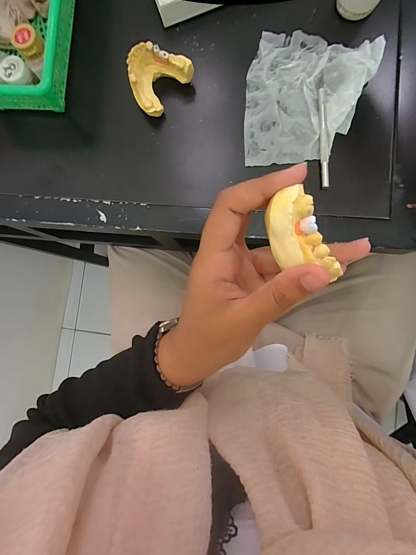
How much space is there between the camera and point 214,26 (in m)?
0.323

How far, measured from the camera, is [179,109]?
32.1cm

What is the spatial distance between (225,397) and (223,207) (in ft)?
0.539

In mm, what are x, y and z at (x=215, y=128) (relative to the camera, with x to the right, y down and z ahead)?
(10, -180, 317)

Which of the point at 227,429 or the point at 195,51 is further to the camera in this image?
the point at 195,51

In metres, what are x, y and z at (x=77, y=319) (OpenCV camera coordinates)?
(-0.514, 0.164, 1.031)

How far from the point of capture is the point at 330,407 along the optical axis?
204 millimetres

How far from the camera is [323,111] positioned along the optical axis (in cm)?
29.9

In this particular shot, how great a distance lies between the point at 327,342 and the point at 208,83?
381 millimetres

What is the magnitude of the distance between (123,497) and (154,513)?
0.018 meters

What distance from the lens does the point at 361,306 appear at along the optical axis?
39.8 cm

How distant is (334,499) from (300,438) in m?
0.035

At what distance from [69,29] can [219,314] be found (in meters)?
0.401

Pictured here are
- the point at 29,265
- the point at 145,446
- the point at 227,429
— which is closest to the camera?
the point at 145,446

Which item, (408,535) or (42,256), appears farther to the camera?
(42,256)

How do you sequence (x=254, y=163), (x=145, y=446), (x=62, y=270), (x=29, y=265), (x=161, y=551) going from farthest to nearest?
(x=62, y=270)
(x=29, y=265)
(x=254, y=163)
(x=145, y=446)
(x=161, y=551)

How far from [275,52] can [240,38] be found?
47mm

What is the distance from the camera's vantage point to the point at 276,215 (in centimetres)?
13.0

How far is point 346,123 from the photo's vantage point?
0.991ft

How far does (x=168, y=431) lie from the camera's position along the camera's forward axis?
0.166 metres

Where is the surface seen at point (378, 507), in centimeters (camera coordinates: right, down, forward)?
(9.0, 12.2, 13.9)

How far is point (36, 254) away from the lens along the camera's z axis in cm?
85.0

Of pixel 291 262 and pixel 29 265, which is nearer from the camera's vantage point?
pixel 291 262
